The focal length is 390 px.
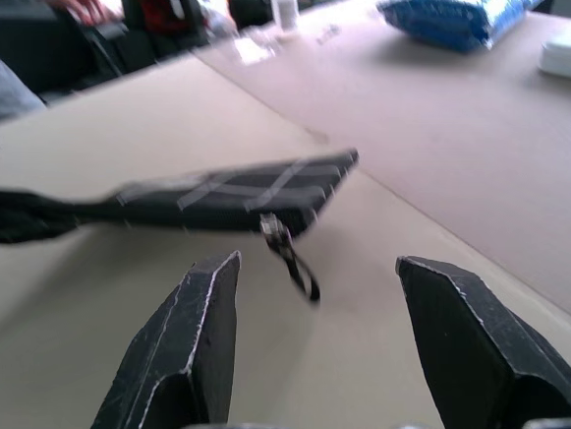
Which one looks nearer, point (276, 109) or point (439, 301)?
point (439, 301)

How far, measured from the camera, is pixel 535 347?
6.0 centimetres

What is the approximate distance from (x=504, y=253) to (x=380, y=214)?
73 millimetres

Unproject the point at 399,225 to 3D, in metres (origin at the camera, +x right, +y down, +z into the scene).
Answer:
(0.071, 0.007, 0.237)

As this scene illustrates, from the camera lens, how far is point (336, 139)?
320 mm

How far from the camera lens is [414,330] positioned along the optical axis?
3.59 inches

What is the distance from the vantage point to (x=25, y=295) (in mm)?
268

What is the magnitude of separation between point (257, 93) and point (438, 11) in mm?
209

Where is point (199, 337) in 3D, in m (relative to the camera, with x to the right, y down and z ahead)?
(-0.014, 0.020, 0.062)

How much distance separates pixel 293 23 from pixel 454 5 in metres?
0.264

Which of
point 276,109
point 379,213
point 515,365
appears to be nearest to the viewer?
point 515,365

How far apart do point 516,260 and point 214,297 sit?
0.625 feet

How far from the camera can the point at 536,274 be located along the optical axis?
19.5 cm

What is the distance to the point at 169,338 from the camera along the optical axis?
0.062 meters

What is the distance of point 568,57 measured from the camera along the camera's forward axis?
31.1 centimetres

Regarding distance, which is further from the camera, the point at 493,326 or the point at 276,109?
the point at 276,109

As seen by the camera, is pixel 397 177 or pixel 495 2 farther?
pixel 495 2

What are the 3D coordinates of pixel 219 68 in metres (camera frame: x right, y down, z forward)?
(-0.086, -0.192, 0.511)

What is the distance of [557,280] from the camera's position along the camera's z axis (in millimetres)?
190

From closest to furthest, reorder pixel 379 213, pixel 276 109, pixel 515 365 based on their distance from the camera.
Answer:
pixel 515 365 → pixel 379 213 → pixel 276 109

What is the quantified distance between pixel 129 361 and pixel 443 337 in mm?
58

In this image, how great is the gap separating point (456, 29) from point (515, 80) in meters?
0.091

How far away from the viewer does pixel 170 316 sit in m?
0.066
